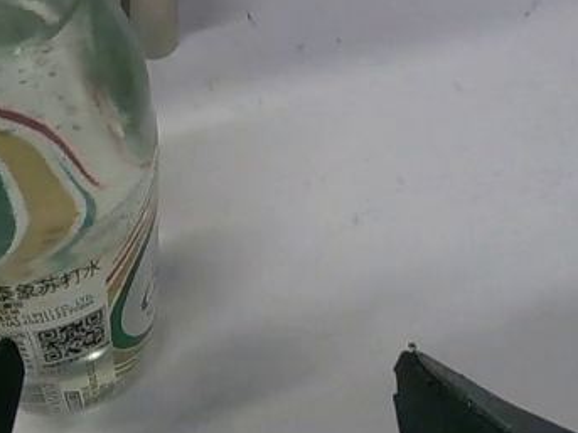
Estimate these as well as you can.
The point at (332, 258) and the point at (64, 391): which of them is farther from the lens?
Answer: Given the point at (332, 258) and the point at (64, 391), the farther one from the lens is the point at (332, 258).
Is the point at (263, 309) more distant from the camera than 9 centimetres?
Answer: Yes.
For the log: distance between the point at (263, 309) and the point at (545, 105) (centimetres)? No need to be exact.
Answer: distance from the point at (263, 309) to the point at (545, 105) is roughly 18 centimetres
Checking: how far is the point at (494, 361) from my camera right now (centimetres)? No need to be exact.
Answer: The point at (494, 361) appears at a camera distance of 23 centimetres.
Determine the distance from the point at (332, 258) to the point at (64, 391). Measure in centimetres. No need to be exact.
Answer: Between the point at (332, 258) and the point at (64, 391), the distance is 11 centimetres.
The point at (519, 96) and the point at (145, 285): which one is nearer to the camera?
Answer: Looking at the point at (519, 96) and the point at (145, 285), what sits nearer the lens is the point at (145, 285).
